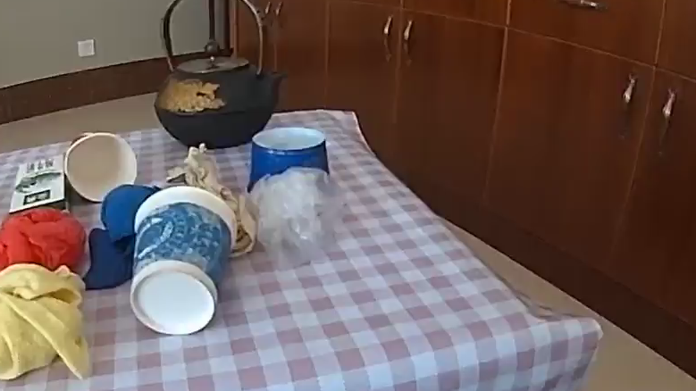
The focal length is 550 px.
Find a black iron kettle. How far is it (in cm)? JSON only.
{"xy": [213, 101], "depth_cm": 57.7}
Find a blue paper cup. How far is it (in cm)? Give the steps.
Position in the image: (183, 226)
Edges: (133, 257), (226, 263)
Apparent span = sqrt((226 - 133)^2 + (263 - 257)^2) = 93 px
Real span ≈ 5.9 cm
Distance from the camera = focal length * real span / apparent span = 550 * 5.9 / 93 = 34.9 cm
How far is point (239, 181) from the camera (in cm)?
54.4
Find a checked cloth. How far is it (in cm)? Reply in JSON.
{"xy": [377, 367], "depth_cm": 31.6}
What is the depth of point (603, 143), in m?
0.989
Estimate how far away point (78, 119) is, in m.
2.361
